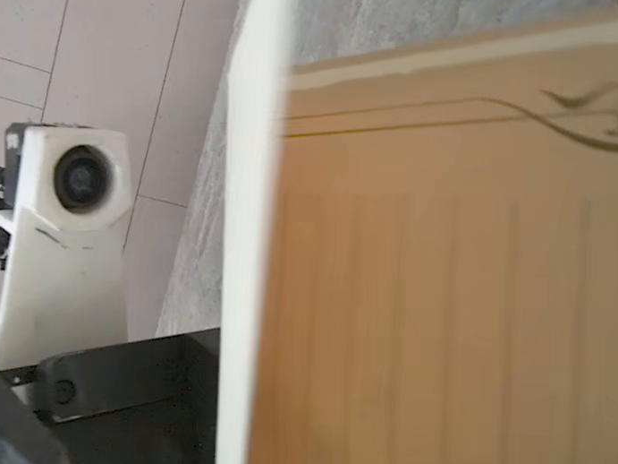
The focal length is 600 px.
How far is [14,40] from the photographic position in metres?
0.59

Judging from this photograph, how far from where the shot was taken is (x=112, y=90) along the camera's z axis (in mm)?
644

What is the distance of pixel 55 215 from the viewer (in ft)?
0.60

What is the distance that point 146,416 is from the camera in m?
0.20

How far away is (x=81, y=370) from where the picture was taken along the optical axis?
0.19 m

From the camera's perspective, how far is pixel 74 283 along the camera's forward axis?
0.629ft

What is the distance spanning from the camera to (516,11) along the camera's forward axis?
296 millimetres

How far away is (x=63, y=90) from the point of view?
0.62 meters

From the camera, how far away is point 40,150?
0.593ft
